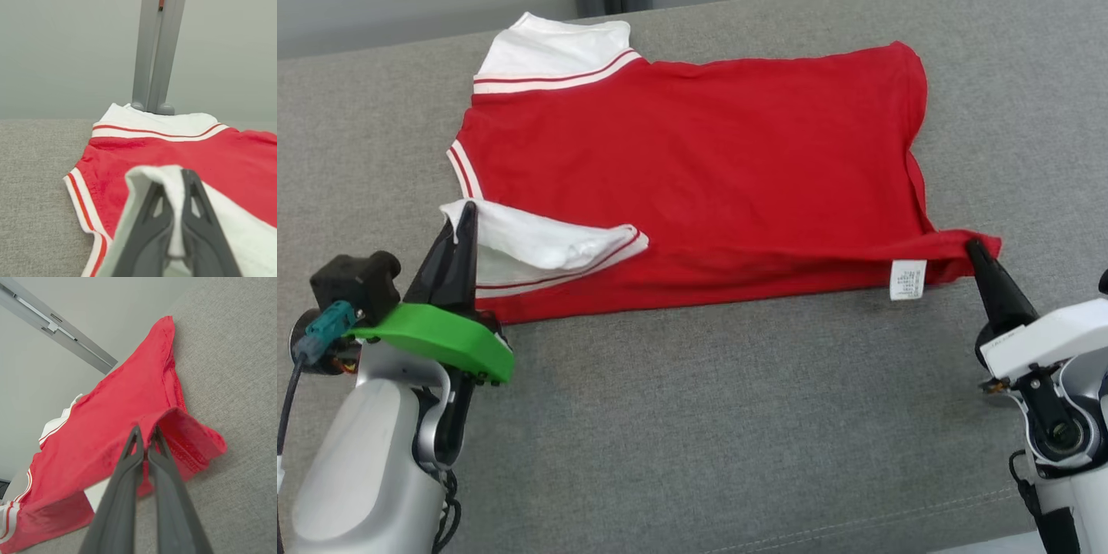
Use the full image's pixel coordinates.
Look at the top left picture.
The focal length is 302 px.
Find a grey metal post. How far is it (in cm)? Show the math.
Position in the image: (161, 25)
Opposite edges: (139, 27), (178, 32)
Size in the image = √((178 − 139)² + (32 − 27)²) = 39 px
True size ≈ 7.6 cm
Distance = focal length × true size / size in the image = 302 × 7.6 / 39 = 58.9 cm
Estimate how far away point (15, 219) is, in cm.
21.0
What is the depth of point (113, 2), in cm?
52.0
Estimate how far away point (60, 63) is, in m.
0.565
